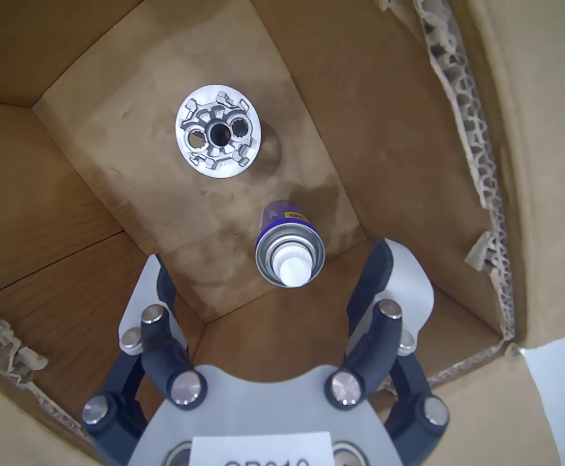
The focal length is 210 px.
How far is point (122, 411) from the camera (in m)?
0.065
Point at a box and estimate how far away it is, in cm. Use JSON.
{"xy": [66, 213], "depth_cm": 17.1}
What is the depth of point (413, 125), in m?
0.080
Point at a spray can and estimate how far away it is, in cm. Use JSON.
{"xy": [285, 238], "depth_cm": 12.1}
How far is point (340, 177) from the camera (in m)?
0.199
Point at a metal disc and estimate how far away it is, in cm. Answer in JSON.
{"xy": [218, 131], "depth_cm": 14.4}
